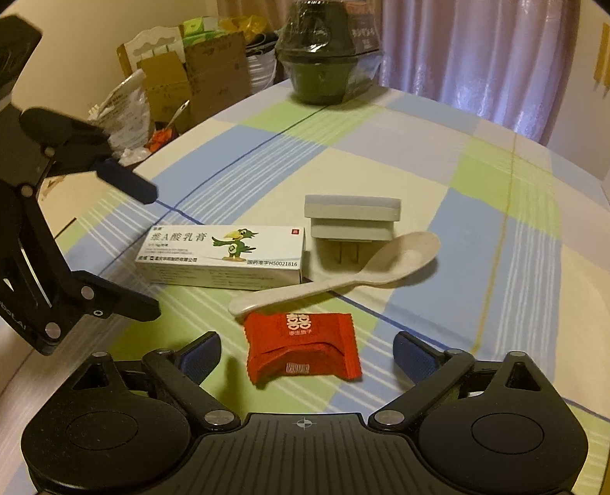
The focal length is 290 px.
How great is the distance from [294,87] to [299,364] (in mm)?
415

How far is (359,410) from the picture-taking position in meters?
0.144

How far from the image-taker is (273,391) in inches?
6.03

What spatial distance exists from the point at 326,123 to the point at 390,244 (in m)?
0.239

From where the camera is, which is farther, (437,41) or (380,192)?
(437,41)

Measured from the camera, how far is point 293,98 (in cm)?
44.5

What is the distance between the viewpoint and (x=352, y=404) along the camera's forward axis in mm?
146

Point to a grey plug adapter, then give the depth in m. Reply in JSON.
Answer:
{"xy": [351, 221], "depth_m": 0.181}

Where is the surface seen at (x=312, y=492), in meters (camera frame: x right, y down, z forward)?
(0.001, 0.039, 0.034)

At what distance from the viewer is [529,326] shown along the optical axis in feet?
0.547

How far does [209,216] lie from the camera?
257 millimetres

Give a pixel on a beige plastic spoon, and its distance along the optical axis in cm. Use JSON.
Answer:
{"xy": [343, 277], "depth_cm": 20.1}

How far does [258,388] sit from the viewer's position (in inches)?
6.08

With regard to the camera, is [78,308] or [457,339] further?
[457,339]

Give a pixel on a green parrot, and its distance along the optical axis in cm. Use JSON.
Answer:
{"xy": [239, 245], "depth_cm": 19.6}

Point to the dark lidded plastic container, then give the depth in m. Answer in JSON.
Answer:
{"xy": [324, 59], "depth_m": 0.342}

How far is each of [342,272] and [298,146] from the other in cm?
19.0

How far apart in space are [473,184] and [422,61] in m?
1.130

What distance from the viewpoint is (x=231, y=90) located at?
3.568 ft

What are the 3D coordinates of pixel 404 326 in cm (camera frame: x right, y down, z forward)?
(6.6, 5.1, 17.8)

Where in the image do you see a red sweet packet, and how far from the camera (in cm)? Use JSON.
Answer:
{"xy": [300, 347], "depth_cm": 15.2}

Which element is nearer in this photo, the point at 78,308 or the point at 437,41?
the point at 78,308
